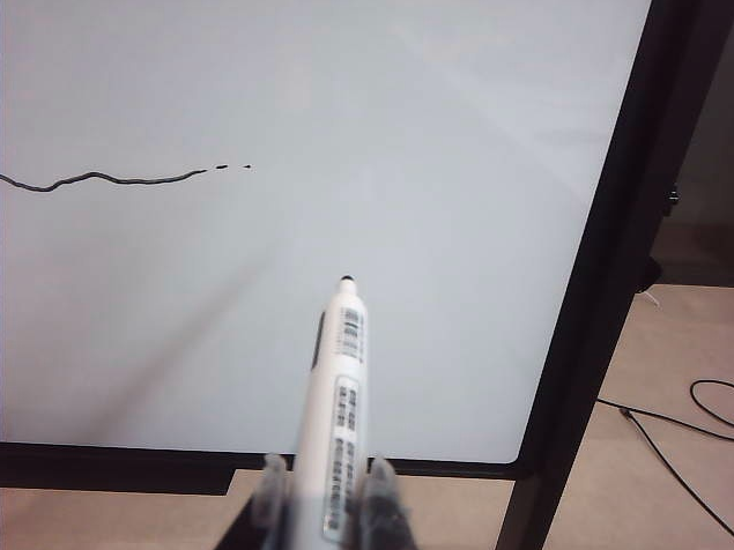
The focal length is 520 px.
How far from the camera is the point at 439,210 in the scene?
1.022ft

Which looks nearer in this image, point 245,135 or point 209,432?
point 245,135

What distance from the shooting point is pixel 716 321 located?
2265mm

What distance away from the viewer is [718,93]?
226.2cm

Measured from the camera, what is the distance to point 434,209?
31.1cm

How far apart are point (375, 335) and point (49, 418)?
0.243 m

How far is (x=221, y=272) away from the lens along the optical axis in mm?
329

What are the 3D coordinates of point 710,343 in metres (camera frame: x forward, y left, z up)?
(2.087, -1.368, -0.274)

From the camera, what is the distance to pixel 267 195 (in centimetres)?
30.6

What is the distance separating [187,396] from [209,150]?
179 millimetres

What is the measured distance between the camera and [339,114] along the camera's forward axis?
28.5 cm

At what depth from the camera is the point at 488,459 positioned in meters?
0.405

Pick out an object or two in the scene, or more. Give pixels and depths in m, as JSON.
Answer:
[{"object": "pen", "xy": [335, 415], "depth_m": 0.108}, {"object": "whiteboard", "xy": [346, 136], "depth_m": 0.291}]

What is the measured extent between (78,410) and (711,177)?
2811 mm

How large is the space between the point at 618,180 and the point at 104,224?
11.78 inches

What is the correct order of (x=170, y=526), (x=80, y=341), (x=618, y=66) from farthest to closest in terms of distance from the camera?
(x=170, y=526)
(x=80, y=341)
(x=618, y=66)

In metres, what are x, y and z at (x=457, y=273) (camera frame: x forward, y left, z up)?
(0.331, -0.057, 0.001)

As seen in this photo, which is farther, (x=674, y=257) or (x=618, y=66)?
(x=674, y=257)
